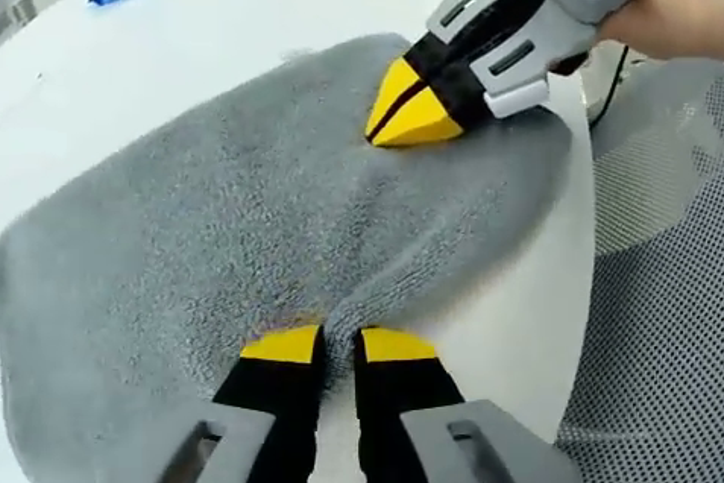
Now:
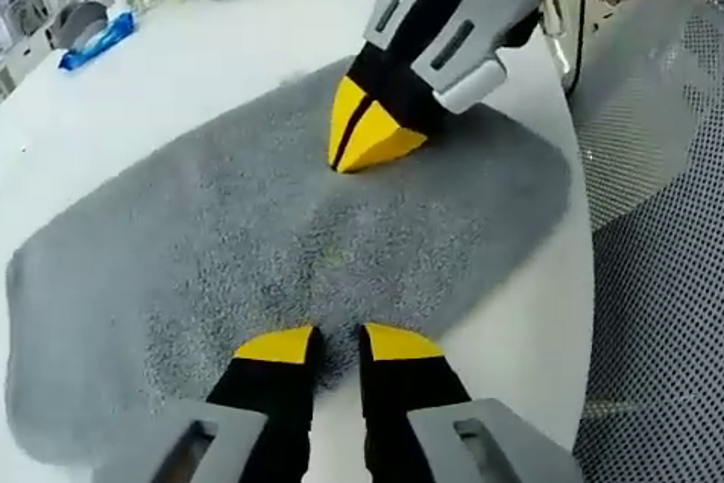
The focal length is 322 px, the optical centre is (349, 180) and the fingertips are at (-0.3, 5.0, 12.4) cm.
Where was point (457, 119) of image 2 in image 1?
[497, 120]
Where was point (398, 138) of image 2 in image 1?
[441, 126]
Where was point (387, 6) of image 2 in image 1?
[455, 5]
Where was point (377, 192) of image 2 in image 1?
[408, 170]
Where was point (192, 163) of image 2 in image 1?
[219, 124]
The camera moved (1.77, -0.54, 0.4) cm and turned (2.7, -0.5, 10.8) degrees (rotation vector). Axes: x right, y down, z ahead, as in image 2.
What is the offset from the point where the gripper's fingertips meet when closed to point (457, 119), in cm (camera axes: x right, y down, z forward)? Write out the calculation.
In image 1: (497, 120)
Lens distortion: too large to triangulate
Depth: about 20.3 cm
Right of the camera: about 7.2 cm
Down from the camera: about -4.1 cm
Offset = (right, down, depth) - fingertips = (7.2, -4.1, 20.3) - (-0.3, 5.0, 12.4) = (7.5, -9.1, 7.9) cm
Between the fingers? no
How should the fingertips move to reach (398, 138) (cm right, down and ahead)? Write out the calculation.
In image 1: (441, 126)
Lens distortion: small
Corrected for the turn = (441, 126) rotated by (-2.7, 0.5, -10.8) degrees = (433, 125)
Shift in x = 433 - 398 = 35 px
Pixels from centre = 433 - 349 = 84 px
Depth = (focal length * move right - pixels from centre * move ahead) / shift = (322 * 1.77 - 84 * 0.4) / 35 = (569.94 - 33.6) / 35 = 536.34 / 35 = 15.3 cm
Right of the camera = (x - centre x) * depth / focal length = (398 - 349) * 15.3 / 322 = 2.3 cm
Down from the camera = (y - centre y) * depth / focal length = (138 - 180) * 15.3 / 322 = -2.0 cm
Offset = (right, down, depth) - fingertips = (2.3, -2.0, 15.3) - (-0.3, 5.0, 12.4) = (2.6, -7.0, 2.9) cm
Between the fingers? no
